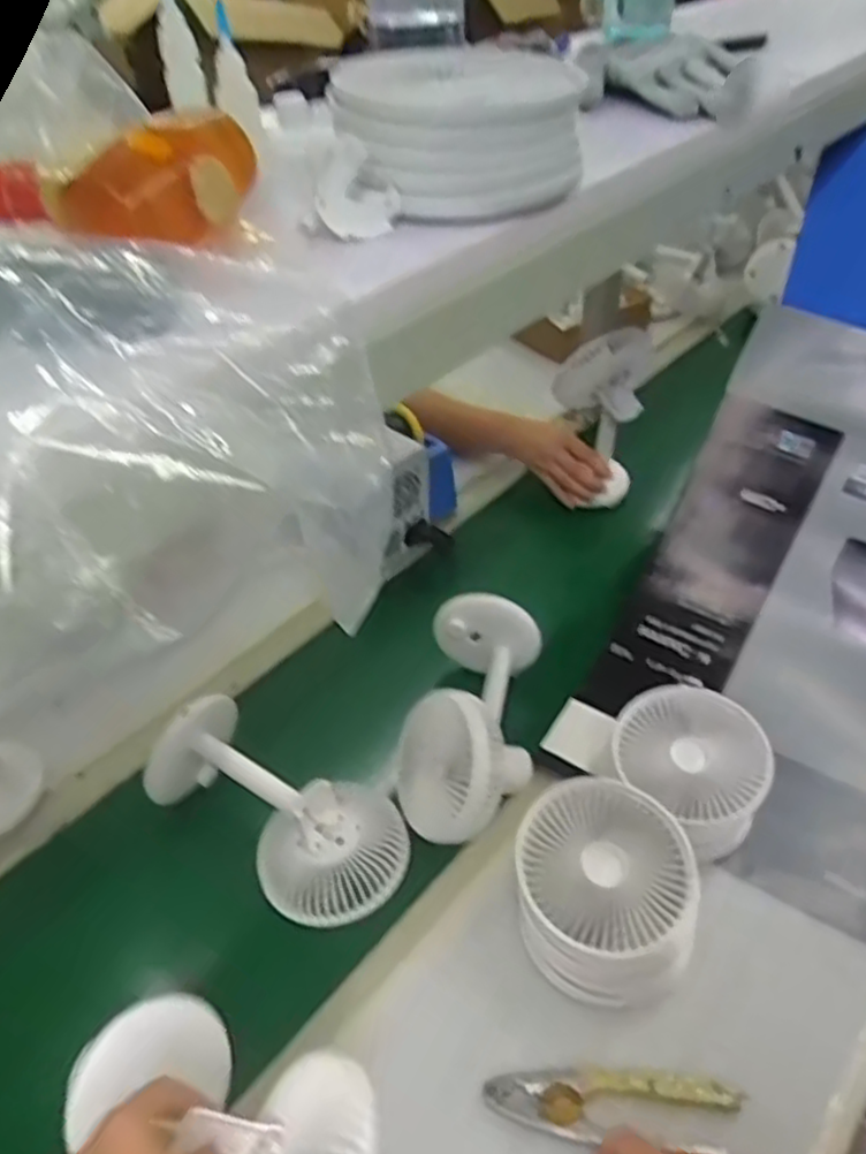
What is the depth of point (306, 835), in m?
0.67
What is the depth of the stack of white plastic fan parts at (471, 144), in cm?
42.4
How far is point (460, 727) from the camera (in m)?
0.71
